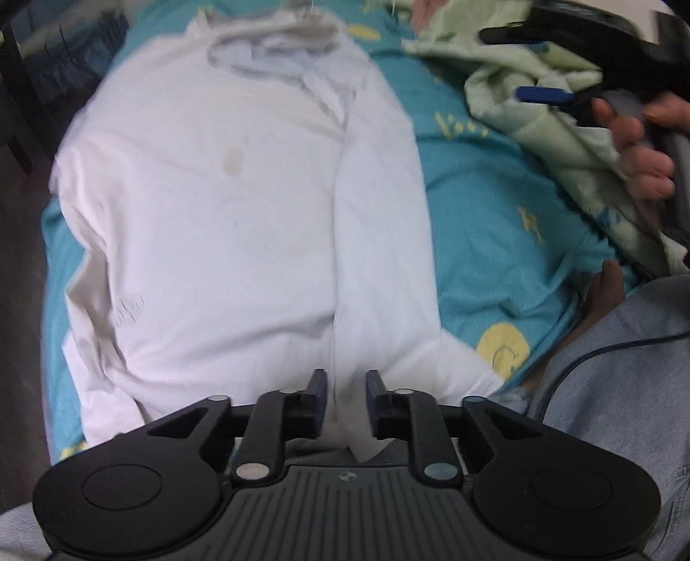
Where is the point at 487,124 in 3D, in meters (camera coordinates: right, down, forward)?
(0.187, -0.235, 0.357)

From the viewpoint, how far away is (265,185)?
25.0 cm

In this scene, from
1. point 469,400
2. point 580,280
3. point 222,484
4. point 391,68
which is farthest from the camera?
point 391,68

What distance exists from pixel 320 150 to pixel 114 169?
0.203 m

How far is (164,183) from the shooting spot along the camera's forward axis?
233mm

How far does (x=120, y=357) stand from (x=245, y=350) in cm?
9.8

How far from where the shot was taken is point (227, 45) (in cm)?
29.9

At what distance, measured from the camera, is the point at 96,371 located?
0.170 meters

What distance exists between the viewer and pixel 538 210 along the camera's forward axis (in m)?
0.330

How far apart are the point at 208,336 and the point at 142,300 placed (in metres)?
0.062

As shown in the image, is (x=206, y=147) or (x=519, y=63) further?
(x=519, y=63)

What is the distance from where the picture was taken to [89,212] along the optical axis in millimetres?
207

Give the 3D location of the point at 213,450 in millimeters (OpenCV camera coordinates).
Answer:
(-35, 39, 71)

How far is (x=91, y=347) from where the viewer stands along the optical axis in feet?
0.558

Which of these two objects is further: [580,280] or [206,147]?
[580,280]

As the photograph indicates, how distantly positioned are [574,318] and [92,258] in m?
0.448

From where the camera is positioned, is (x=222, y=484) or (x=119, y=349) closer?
(x=222, y=484)

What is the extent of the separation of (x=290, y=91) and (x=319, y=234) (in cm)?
19.5

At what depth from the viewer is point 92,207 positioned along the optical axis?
0.683 feet

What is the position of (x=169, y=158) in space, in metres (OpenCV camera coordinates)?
(-0.165, -0.131, 0.243)

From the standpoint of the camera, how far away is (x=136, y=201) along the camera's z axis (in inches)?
8.77

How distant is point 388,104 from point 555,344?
0.299m

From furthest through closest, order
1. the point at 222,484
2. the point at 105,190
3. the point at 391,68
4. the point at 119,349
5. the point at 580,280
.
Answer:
the point at 391,68 > the point at 580,280 > the point at 105,190 > the point at 119,349 > the point at 222,484
